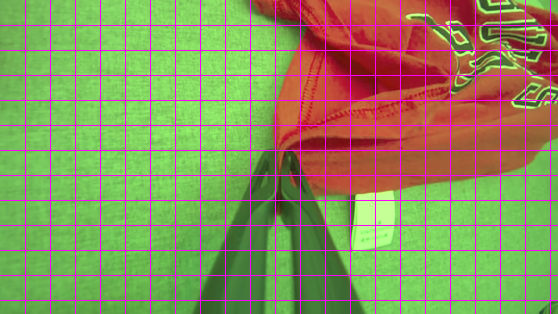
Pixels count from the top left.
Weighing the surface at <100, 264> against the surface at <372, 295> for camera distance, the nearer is the surface at <100, 264>.
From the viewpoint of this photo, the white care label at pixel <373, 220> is 13.5 centimetres away.
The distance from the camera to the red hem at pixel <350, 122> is 12.3 centimetres.
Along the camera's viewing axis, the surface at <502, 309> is 17.3 centimetres out.
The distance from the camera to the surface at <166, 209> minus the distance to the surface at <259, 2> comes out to -3.7 centimetres.
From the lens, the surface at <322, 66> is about 14.9 centimetres away.
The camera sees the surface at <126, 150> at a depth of 10.5 centimetres.
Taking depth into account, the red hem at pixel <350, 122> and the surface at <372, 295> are 9.5 centimetres apart.
